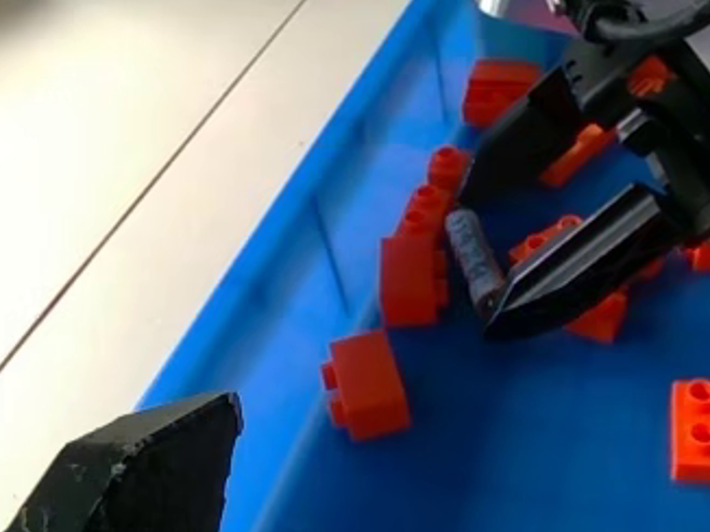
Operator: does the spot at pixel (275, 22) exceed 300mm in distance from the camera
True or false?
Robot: True
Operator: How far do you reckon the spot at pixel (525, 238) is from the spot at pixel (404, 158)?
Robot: 55mm
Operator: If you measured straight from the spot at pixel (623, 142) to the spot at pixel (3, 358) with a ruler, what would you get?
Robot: 217mm
